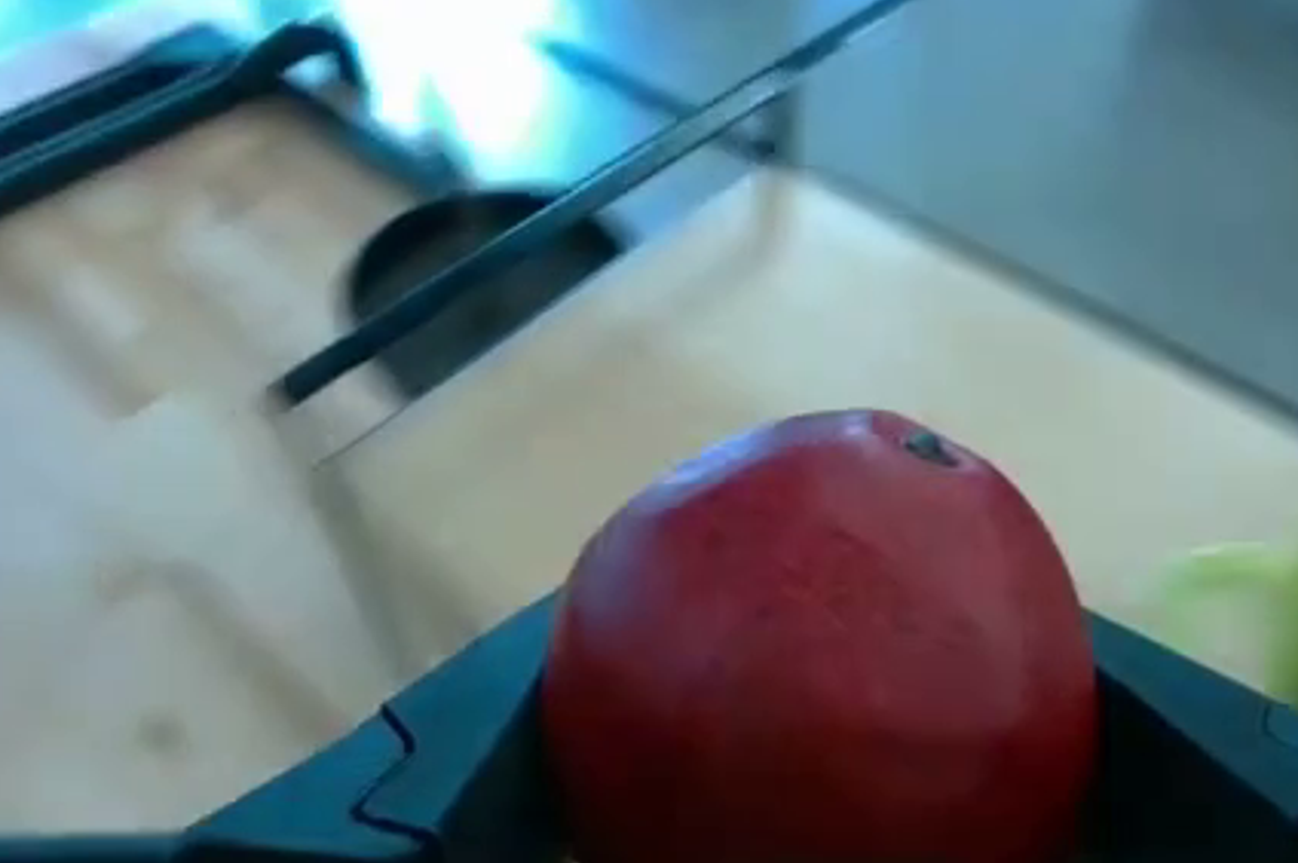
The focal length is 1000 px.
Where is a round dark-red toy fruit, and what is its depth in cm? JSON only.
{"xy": [818, 680], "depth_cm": 7.0}
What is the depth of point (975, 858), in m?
0.07
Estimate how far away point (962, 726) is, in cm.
7.0
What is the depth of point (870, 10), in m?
2.38
